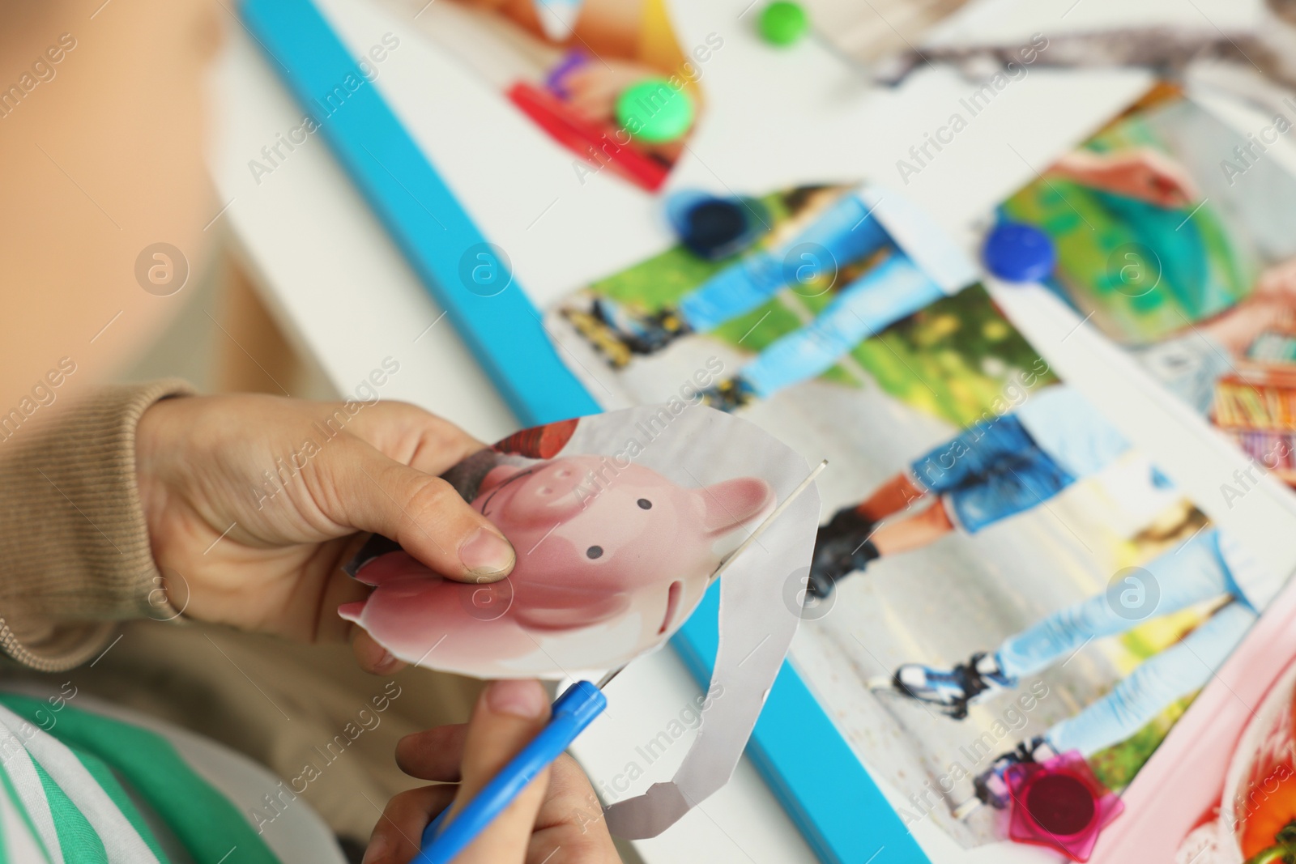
Question: Give me the range from the camera to the cut-out picture at (581,543).
Answer: 222 mm

Question: Give me the range from the camera to the green push pin at (654,110).
Answer: 333 mm

Question: Before I go further, how long is the cut-out picture at (581,543)?
Answer: 87 mm

Question: What's the actual width across the green push pin at (654,110)?
Answer: 19 mm

